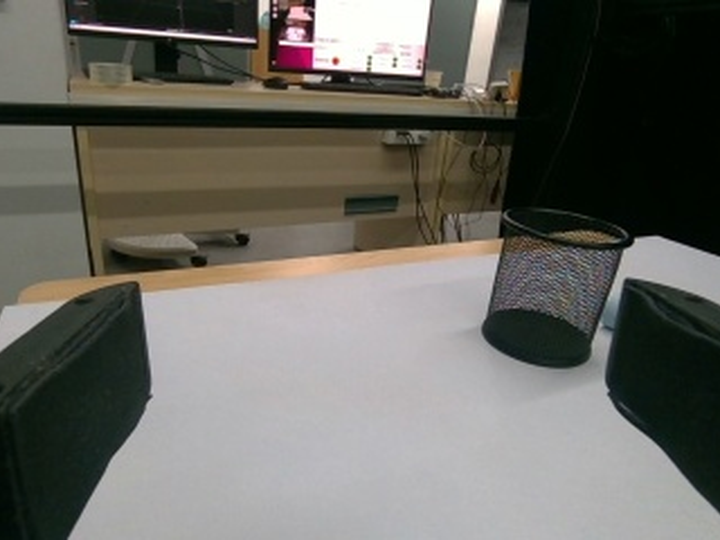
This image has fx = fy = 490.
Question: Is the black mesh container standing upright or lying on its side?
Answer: Standing upright

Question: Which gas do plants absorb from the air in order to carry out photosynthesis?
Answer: Plants absorb carbon dioxide from the air in order to carry out photosynthesis.

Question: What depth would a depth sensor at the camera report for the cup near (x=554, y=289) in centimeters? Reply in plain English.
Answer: The cup near (x=554, y=289) lies at roughly 35.1 cm from the camera.

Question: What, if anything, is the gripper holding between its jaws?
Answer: The gripper is not holding anything between its jaws.

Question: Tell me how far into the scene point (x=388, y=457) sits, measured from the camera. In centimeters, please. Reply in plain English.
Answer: The distance between the lens and point (x=388, y=457) is 26.7 cm.

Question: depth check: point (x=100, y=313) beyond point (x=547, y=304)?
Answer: No

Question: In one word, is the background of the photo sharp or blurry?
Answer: Blurry

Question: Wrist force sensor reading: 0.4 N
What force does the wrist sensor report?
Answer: The wrist sensor reports a force of 0.4 N.

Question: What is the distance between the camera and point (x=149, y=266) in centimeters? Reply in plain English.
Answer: The range from the camera to point (x=149, y=266) is 195.3 cm.

